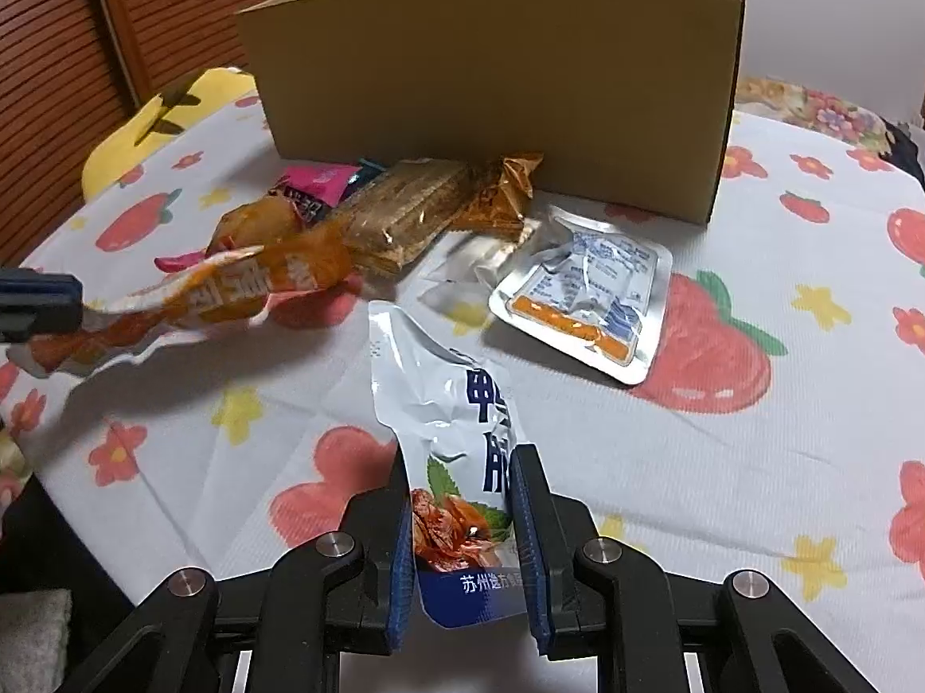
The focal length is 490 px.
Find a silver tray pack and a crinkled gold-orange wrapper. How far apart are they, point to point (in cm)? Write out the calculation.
Silver tray pack: pixel (587, 294), depth ≈ 19.1 cm
Crinkled gold-orange wrapper: pixel (503, 191), depth ≈ 22.5 cm
Difference across the image ≈ 6.0 cm
Depth difference = 22.5 − 19.1 = 3.4 cm
Distance = √(difference across the image² + depth difference²) = √(6.0² + 3.4²) = 6.9 cm
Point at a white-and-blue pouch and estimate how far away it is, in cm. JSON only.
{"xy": [455, 414], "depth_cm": 11.8}
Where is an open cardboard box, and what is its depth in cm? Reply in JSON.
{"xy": [495, 79], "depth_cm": 22.9}
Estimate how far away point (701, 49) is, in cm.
17.1
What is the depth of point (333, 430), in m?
0.17
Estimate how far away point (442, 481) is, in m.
0.11
